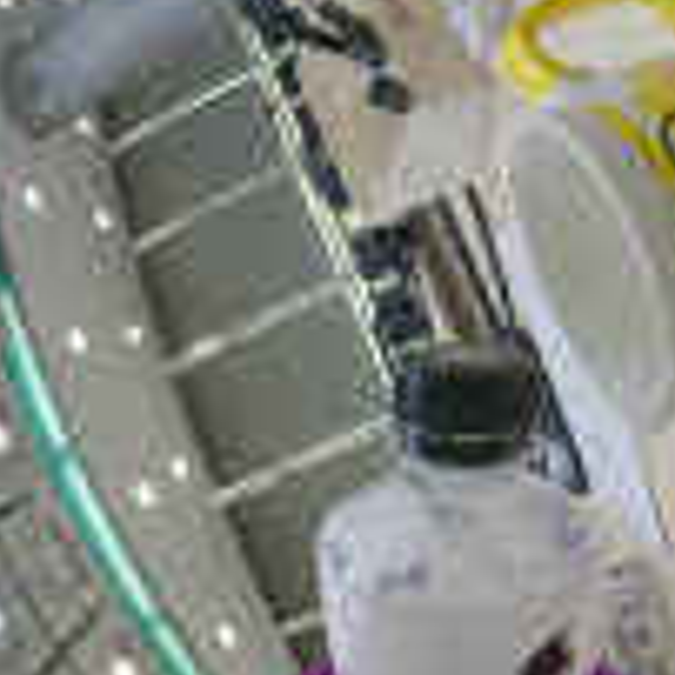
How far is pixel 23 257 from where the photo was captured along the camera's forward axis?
12.096 feet

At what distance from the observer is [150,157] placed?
5.928 meters

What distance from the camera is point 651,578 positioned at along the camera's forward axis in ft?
1.490

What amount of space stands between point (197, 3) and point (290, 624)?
5.465m

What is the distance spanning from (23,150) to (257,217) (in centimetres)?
246.9

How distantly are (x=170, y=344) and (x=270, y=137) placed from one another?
2285 mm

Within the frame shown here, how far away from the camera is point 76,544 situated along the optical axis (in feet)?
9.895

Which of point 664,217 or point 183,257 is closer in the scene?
point 664,217

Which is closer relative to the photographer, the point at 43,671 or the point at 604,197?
the point at 604,197

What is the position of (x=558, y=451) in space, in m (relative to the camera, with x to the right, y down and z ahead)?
(0.246, 0.125, 0.615)

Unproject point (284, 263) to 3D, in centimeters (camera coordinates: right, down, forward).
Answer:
(-52.8, -70.9, 557.2)

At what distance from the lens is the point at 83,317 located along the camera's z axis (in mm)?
4300

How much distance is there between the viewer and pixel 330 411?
208.92 inches

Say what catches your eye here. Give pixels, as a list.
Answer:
- black cap [464, 390]

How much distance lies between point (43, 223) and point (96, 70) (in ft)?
4.179

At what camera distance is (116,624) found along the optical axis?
295.1cm

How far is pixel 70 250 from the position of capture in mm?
4454

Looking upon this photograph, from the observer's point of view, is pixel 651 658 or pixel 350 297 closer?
pixel 651 658
